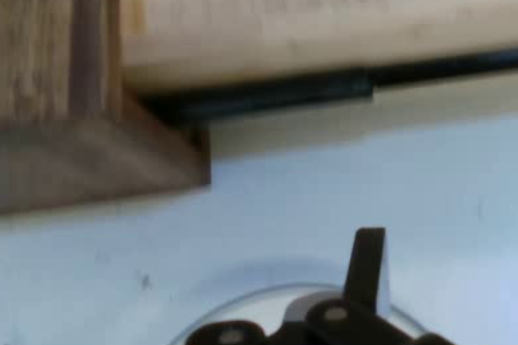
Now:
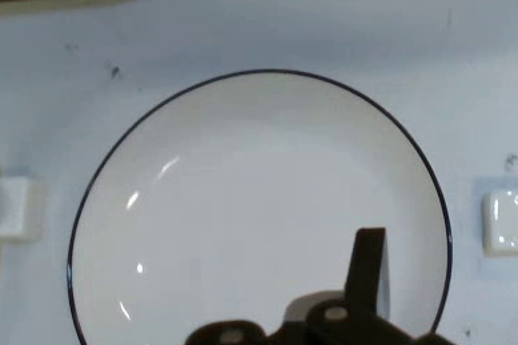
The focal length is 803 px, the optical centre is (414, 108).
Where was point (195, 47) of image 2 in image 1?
[224, 252]
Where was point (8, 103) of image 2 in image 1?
[41, 318]
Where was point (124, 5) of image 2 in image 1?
[153, 211]
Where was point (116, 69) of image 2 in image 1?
[146, 279]
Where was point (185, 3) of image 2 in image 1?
[214, 206]
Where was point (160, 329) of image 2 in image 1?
out of view
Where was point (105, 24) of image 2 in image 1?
[135, 231]
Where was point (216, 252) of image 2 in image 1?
out of view
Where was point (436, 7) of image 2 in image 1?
[464, 201]
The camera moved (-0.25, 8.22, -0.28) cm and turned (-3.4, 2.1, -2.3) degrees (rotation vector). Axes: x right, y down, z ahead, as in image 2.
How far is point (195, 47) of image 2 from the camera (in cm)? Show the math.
In image 1: (224, 252)
Lens distortion: small
Corrected for the turn = (224, 252) rotated by (3.4, -2.1, 2.3) degrees = (190, 196)
Parallax in y = 196 − 47 = 149 px
Pixels from centre = 196 − 108 = 88 px
Depth = (focal length × move down − pixels from centre × move ahead) ÷ parallax = (803 × 8.22 − 88 × (-0.28)) ÷ 149 = (6600.66 − (-24.64)) ÷ 149 = 6625.3 ÷ 149 = 44.5 cm
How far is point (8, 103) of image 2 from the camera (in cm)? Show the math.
In image 1: (41, 318)
Lens distortion: small
Corrected for the turn = (41, 318) rotated by (3.4, -2.1, 2.3) degrees = (3, 255)
Parallax in y = 255 − 103 = 152 px
Pixels from centre = 255 − 108 = 147 px
Depth = (focal length × move down − pixels from centre × move ahead) ÷ parallax = (803 × 8.22 − 147 × (-0.28)) ÷ 152 = (6600.66 − (-41.16)) ÷ 152 = 6641.82 ÷ 152 = 43.7 cm
